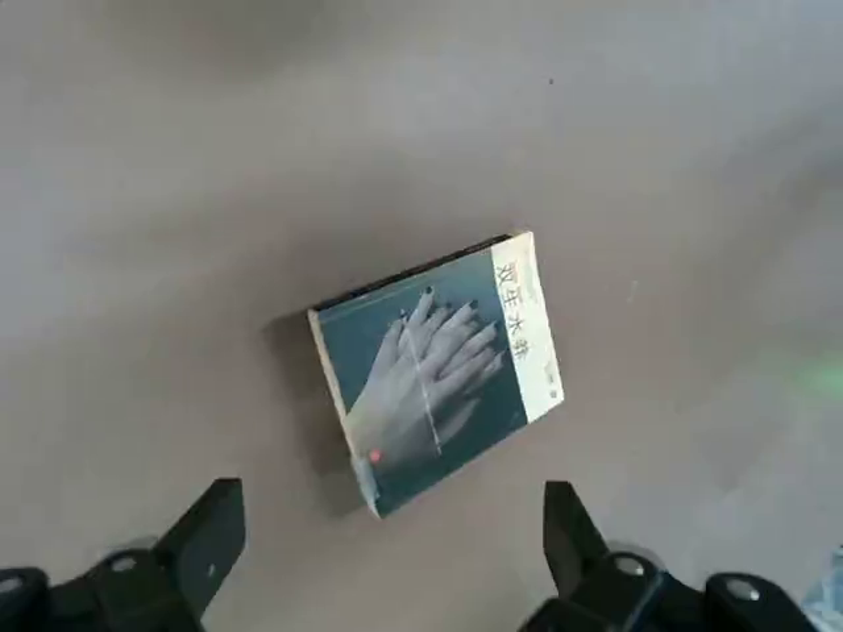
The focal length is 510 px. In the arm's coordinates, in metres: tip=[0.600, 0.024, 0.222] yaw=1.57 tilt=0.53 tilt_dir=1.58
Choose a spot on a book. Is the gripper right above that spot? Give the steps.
Book: pixel (435, 370)
Spot straight below the gripper: (252, 363)
Error right in the image ≈ 0.131 m
Error up in the image ≈ -0.016 m
Image right, in the arm's axes = (cos(yaw), sin(yaw)) = (cos(1.57), sin(1.57)) = (0.001, 1.000)
Image up, in the arm's axes = (-sin(yaw), cos(yaw)) = (-1.000, 0.001)
Move = error right · image right + error up · image up = 0.131 · (0.001, 1.000) + (-0.016) · (-1.000, 0.001) = (0.016, 0.131) m
New position = tip + move = (0.600, 0.024) + (0.016, 0.131) = (0.616, 0.155) m
Distance to move = √(0.016² + 0.131²) = 0.132 m
Lined up (within 0.02 m)? 0.132 ≥ 0.02, so no
